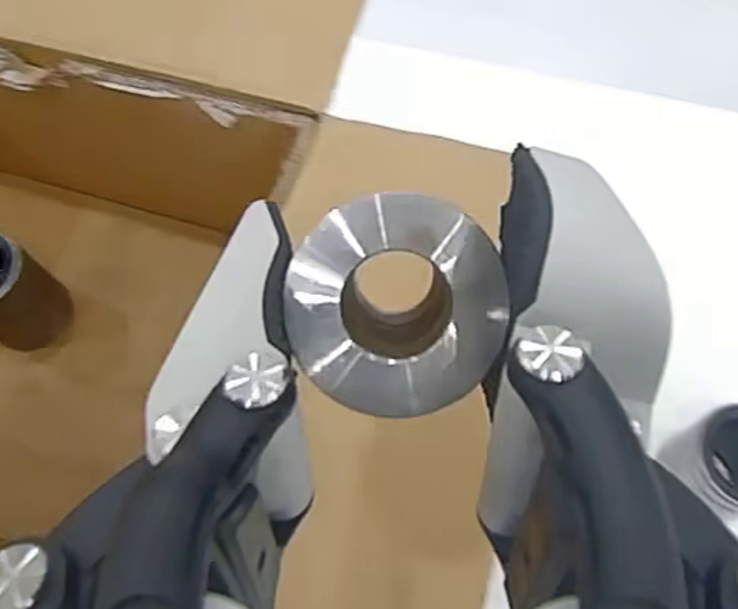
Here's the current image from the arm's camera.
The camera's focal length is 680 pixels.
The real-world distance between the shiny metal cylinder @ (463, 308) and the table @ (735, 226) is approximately 0.412 metres.
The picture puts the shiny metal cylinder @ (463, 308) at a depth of 0.105 metres.
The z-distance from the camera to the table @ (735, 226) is 0.439 metres.
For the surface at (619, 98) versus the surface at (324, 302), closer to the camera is the surface at (324, 302).
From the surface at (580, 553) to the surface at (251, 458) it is 0.041 metres.
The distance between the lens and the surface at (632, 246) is 0.091 metres.
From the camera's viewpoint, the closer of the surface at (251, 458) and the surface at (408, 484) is the surface at (251, 458).
